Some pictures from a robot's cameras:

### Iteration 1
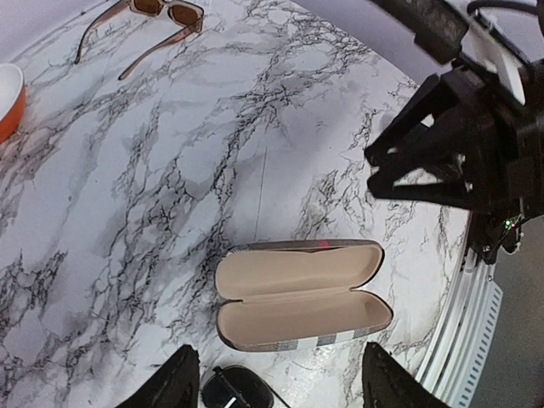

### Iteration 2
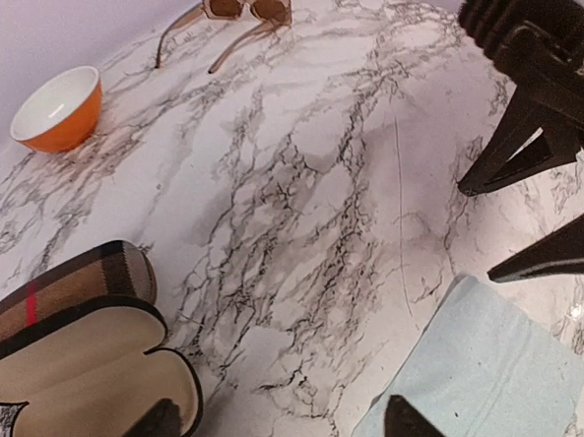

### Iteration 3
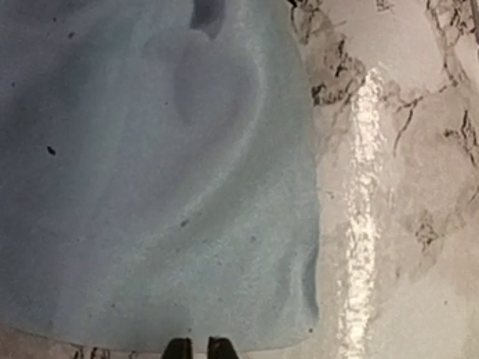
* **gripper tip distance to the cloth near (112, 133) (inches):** 2.6
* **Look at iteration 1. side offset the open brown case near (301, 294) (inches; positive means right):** 0.8
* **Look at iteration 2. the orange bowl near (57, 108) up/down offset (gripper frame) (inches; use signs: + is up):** 4.0
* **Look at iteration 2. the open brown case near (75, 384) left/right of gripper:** left
